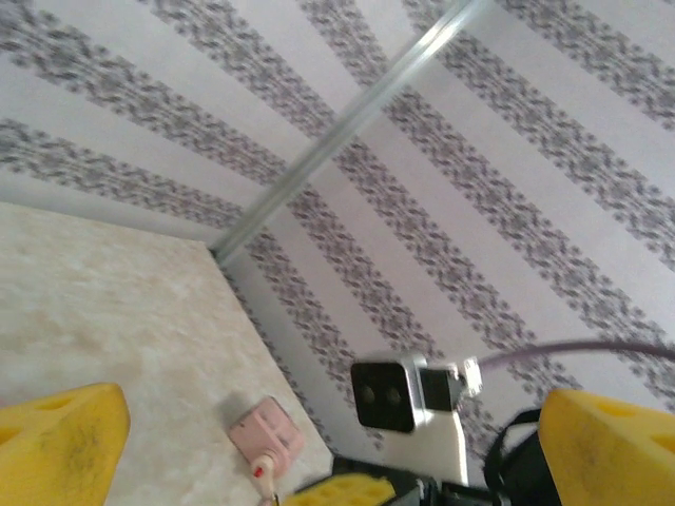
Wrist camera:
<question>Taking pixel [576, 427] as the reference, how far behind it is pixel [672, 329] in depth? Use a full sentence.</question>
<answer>From the camera, pixel [672, 329] is more distant than pixel [576, 427] by 49.5 centimeters.</answer>
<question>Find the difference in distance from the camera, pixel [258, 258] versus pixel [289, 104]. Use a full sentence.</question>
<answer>How much farther pixel [258, 258] is than pixel [289, 104] from the camera: 17.1 centimeters.</answer>
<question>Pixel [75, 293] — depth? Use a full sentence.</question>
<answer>Pixel [75, 293] is at a depth of 51.0 centimeters.</answer>
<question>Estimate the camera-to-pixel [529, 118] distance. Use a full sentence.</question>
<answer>Seen from the camera, pixel [529, 118] lies at a depth of 68.9 centimeters.</answer>
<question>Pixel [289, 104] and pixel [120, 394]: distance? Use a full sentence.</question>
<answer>In the real scene, pixel [289, 104] and pixel [120, 394] are separated by 69.1 centimeters, point to point.</answer>
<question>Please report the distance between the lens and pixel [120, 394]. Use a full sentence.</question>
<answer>Seen from the camera, pixel [120, 394] lies at a depth of 9.4 centimeters.</answer>
